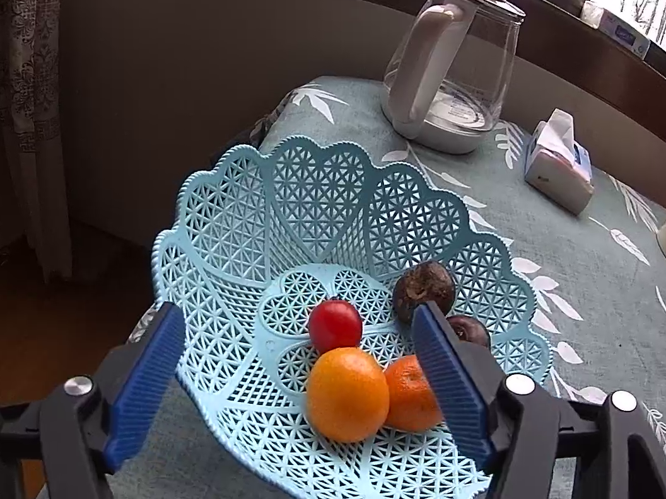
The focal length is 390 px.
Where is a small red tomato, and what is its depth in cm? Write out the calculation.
Location: (336, 323)
Endpoints: (308, 330), (361, 318)
Apparent size = √((361 − 308)² + (330 − 318)²) = 54 px
True size ≈ 2.7 cm
Distance = focal length × true size / apparent size = 390 × 2.7 / 54 = 19.5 cm
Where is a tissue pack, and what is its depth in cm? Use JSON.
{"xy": [557, 167], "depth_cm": 38.6}
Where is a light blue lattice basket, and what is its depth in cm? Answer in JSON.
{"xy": [287, 229], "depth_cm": 23.7}
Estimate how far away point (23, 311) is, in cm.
85.0
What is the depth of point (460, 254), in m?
0.244
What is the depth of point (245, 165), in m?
0.211
